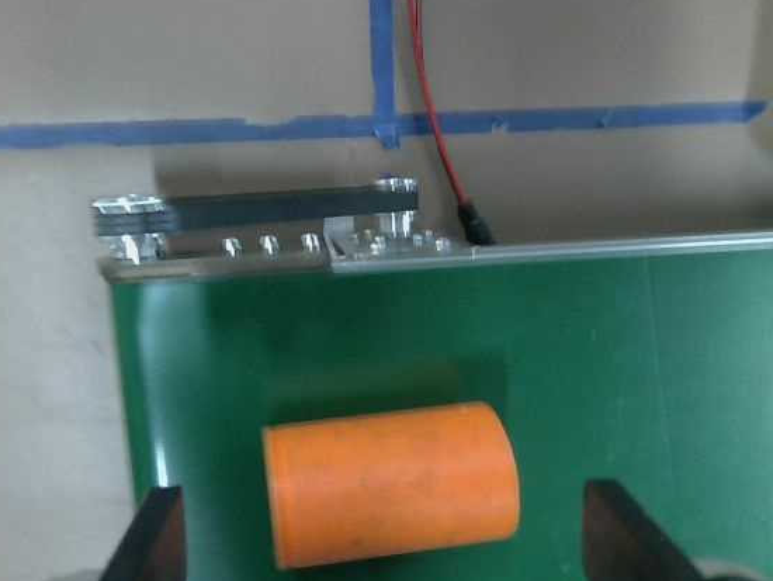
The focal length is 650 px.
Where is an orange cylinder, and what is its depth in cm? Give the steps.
Pixel: (374, 486)
Edges: (268, 499), (515, 468)
Span in the image = √((515 − 268)² + (499 − 468)²) = 249 px
Physical span ≈ 8.4 cm
Distance = focal length × physical span / span in the image = 650 × 8.4 / 249 = 21.9 cm
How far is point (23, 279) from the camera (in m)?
0.29
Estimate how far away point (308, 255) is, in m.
0.23
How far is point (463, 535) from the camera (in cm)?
22.4
